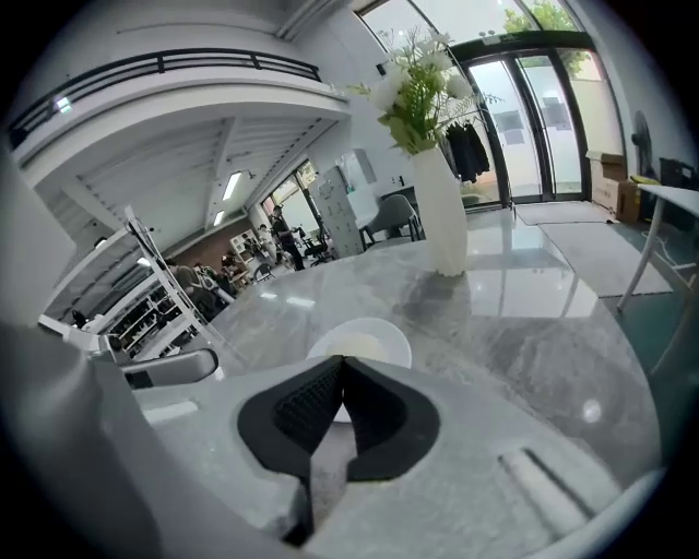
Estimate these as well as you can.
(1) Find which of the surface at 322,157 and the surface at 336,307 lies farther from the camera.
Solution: the surface at 322,157
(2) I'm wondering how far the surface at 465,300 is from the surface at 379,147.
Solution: 3.12 meters
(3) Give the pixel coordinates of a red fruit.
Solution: not in the image
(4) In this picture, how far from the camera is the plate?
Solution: 0.23 meters
